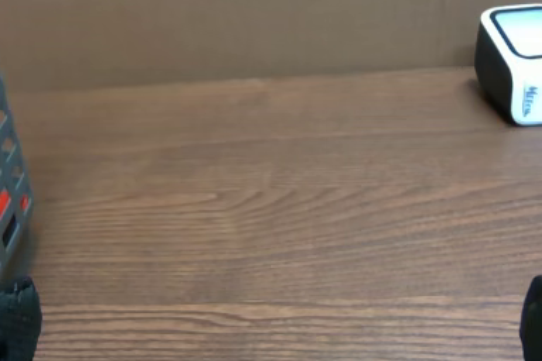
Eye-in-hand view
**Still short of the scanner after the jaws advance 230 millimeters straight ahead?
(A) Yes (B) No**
A

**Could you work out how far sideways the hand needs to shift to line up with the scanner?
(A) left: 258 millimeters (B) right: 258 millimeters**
B

